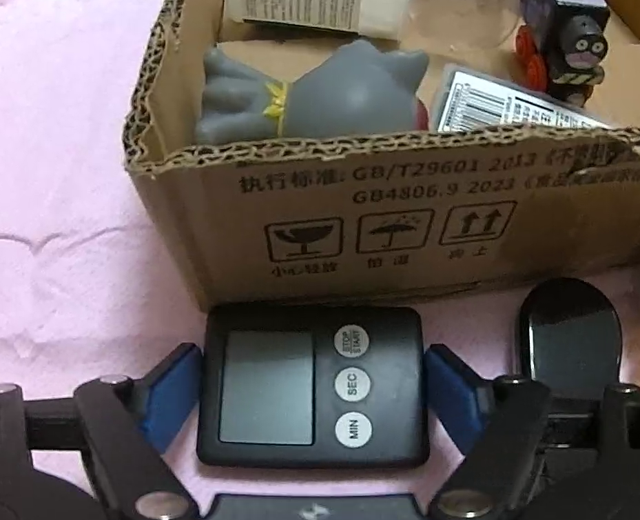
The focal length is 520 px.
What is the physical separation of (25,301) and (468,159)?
161 mm

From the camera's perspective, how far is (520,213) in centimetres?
13.6

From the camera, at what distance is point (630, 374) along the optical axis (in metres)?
0.158

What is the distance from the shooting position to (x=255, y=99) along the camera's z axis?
14.9 centimetres

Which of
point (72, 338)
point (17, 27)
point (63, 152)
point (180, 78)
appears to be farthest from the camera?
point (17, 27)

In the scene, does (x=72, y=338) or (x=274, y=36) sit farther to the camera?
(x=274, y=36)

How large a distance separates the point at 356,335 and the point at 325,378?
0.016 meters

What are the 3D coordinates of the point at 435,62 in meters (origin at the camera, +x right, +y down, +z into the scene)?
(0.052, -0.088, 0.214)

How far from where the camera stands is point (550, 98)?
7.56 inches

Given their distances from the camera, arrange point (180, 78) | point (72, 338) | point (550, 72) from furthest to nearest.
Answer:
1. point (550, 72)
2. point (72, 338)
3. point (180, 78)

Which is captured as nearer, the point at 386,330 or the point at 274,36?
the point at 386,330

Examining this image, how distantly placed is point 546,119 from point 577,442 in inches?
5.42

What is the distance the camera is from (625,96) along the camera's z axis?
0.211 metres

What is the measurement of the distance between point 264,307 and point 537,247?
88mm

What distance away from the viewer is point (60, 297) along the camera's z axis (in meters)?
0.172

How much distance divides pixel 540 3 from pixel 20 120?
25.1cm

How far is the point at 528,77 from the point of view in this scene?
0.203 meters

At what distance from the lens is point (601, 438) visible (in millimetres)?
78

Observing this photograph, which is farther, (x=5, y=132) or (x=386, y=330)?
(x=5, y=132)

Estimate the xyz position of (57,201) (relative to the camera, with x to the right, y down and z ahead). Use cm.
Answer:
(-11.0, -2.3, 19.4)

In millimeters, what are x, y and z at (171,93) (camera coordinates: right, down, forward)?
(-41, -45, 131)

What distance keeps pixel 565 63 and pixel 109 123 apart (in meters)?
0.202

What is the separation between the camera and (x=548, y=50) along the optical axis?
0.185 meters
